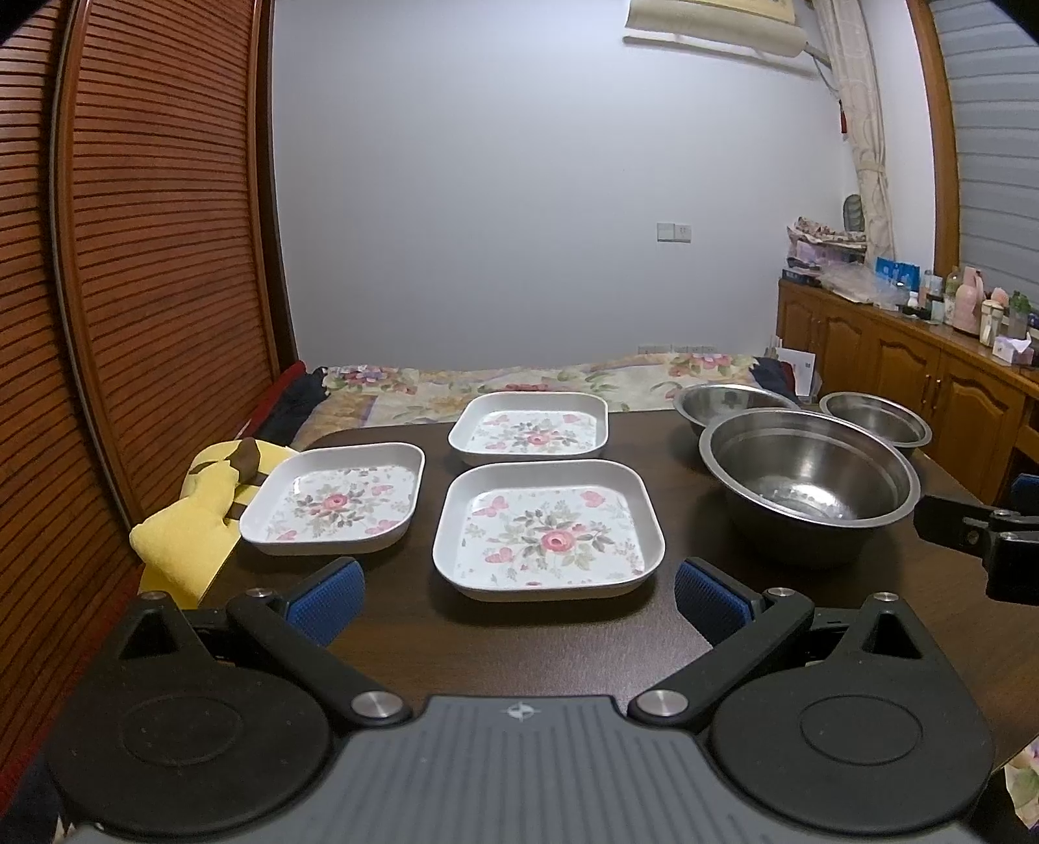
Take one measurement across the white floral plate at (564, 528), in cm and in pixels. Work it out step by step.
Actual span ≈ 15.4 cm
Opposite edges: (435, 535), (658, 526)
Span in the image = √((658 - 435)² + (535 - 526)²) = 223 px
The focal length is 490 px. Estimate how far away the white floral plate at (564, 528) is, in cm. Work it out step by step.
Distance = focal length · actual span / span in the image = 490 · 15.4 / 223 = 33.8 cm
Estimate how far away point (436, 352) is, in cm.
229.3
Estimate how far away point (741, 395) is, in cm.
47.8
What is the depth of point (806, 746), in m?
0.046
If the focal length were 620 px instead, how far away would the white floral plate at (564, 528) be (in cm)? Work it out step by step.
Distance = focal length · actual span / span in the image = 620 · 15.4 / 223 = 42.8 cm
